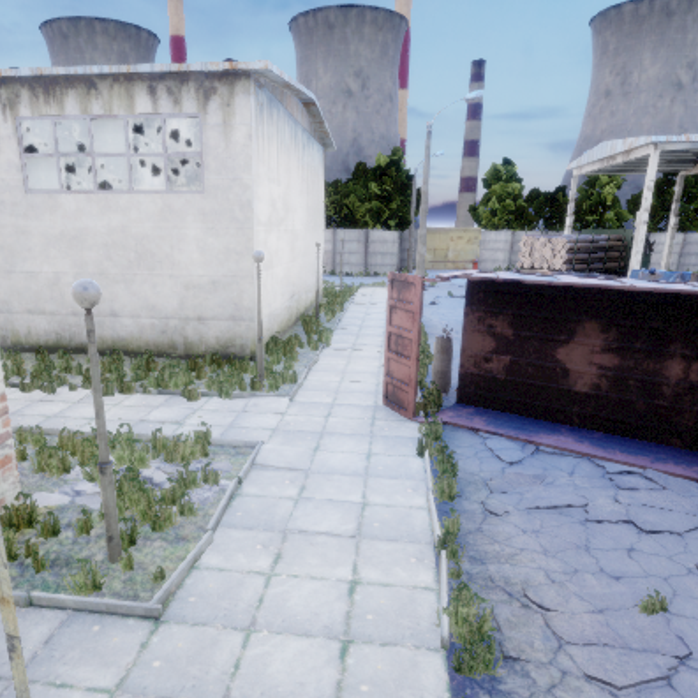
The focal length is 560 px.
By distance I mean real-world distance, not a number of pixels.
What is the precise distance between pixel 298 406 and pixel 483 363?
430cm

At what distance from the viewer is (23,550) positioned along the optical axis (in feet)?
22.4

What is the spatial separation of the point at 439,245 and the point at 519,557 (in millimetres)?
51721

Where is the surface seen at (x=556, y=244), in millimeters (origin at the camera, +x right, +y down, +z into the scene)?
(11197, -5574, 32281)

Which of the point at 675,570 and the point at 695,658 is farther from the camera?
the point at 675,570

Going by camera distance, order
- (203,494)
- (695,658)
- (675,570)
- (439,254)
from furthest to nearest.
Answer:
(439,254) > (203,494) > (675,570) > (695,658)

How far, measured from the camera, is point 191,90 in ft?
52.2

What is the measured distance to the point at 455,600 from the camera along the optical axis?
5.76 m

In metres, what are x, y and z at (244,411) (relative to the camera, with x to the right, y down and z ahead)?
(-2.40, 1.45, 12.58)

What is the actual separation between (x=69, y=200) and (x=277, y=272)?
6.92 metres

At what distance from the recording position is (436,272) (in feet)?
177

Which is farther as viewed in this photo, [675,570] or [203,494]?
[203,494]

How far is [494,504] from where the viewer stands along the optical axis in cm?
852

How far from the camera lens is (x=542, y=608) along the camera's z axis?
20.2ft

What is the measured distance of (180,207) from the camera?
16.6 meters

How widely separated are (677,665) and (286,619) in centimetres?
384

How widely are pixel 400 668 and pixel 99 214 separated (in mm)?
15718

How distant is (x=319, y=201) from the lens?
100ft

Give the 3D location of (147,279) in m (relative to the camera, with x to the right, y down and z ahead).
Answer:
(-6.18, -2.07, 17.08)

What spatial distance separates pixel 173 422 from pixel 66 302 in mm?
8288

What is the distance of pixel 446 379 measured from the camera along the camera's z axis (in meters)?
14.4

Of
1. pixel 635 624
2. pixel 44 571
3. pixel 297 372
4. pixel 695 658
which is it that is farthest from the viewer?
pixel 297 372

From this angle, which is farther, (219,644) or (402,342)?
(402,342)
